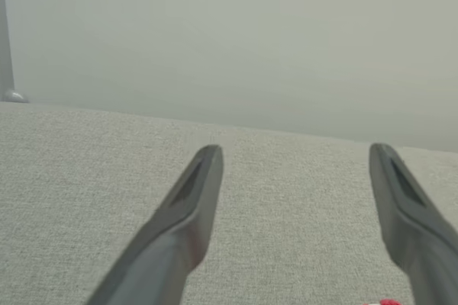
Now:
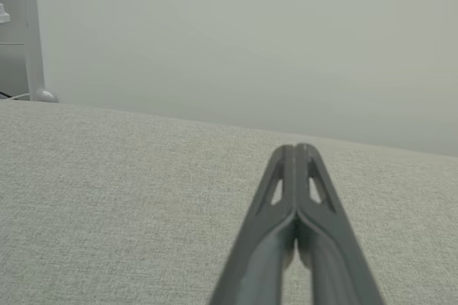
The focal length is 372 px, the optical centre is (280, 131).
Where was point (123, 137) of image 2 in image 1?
[99, 135]
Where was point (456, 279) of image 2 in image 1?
hidden
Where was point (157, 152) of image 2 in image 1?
[134, 149]
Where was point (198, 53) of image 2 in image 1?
[172, 53]
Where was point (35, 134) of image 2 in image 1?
[9, 133]
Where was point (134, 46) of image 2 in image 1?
[107, 46]
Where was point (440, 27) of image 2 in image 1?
[407, 26]
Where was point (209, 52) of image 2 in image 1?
[183, 51]
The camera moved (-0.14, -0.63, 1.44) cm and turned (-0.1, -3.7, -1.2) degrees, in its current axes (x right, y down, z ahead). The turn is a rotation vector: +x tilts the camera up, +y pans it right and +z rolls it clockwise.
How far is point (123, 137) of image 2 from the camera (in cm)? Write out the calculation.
Same point in image 1: (99, 135)
Lens distortion: small
Without the rotation = (99, 135) rotated by (0.1, 3.7, 1.2) degrees = (128, 131)
Parallax in y = 131 - 137 = -6 px, too small to triangulate
Estimated depth ≈ 38.3 cm
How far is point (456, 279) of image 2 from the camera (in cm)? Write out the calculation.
Same point in image 1: hidden, so can't triangulate
Estimated depth ≈ 28.7 cm
